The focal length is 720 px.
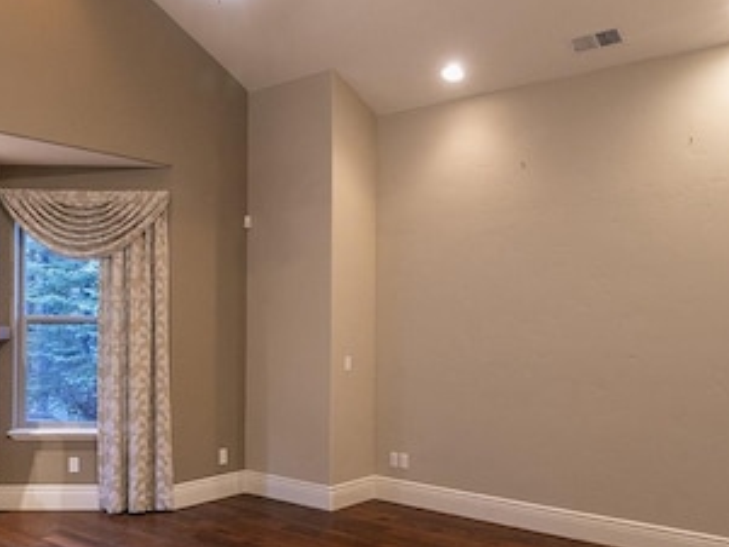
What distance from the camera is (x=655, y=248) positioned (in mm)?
5119

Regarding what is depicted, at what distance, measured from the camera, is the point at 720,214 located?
494cm

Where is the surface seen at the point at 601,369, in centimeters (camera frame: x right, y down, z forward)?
(154, 66, 522)

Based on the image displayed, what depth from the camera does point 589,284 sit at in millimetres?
5313

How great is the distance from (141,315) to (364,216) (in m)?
2.02

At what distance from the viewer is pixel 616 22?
16.3 feet

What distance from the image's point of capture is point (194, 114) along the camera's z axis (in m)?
5.75

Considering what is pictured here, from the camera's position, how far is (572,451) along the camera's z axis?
17.3ft

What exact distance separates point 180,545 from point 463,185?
341cm

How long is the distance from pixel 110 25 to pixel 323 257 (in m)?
2.37

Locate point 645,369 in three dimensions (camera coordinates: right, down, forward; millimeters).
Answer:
(1760, 639, 5084)

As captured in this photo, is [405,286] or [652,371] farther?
[405,286]

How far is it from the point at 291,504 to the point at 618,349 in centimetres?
265

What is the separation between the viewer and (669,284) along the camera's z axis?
506 centimetres

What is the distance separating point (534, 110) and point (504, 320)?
1535 mm

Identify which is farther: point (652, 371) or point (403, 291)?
point (403, 291)

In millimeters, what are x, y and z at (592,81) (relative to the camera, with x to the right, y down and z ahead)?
(1488, -1300, 5403)

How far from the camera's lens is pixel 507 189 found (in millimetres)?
5653

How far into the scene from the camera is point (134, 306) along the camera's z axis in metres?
5.25

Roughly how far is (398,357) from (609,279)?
5.48 feet
